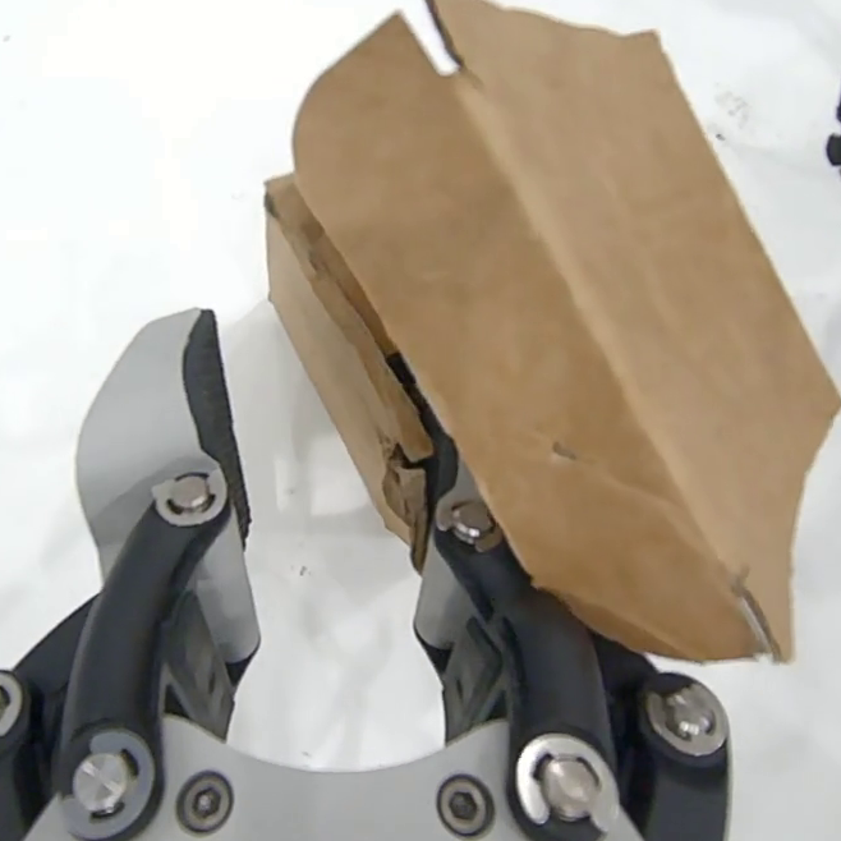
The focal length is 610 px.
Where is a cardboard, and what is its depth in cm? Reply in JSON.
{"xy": [533, 220], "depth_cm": 6.5}
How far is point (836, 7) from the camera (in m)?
0.241
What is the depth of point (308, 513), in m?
0.179
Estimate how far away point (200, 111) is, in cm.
19.8
